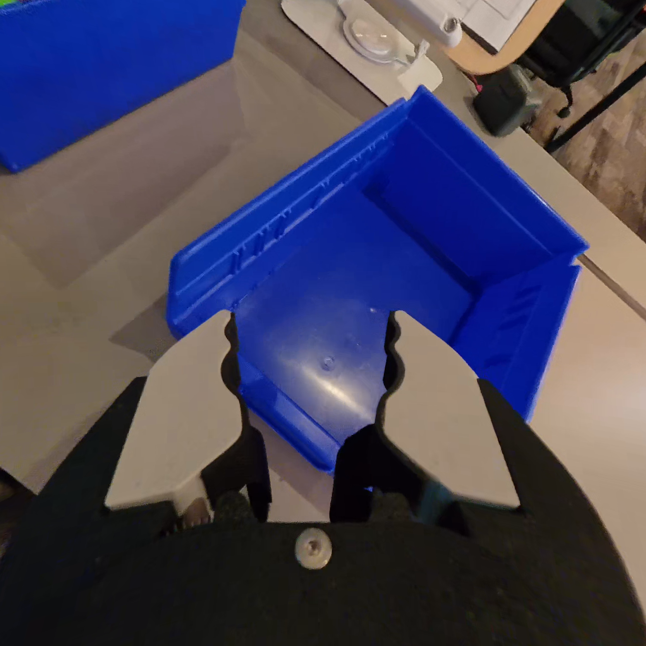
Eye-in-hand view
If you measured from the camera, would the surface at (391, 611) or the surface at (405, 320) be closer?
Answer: The surface at (391, 611).
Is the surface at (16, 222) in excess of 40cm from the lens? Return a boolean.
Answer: False
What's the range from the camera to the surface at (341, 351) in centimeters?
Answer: Approximately 28.2cm.
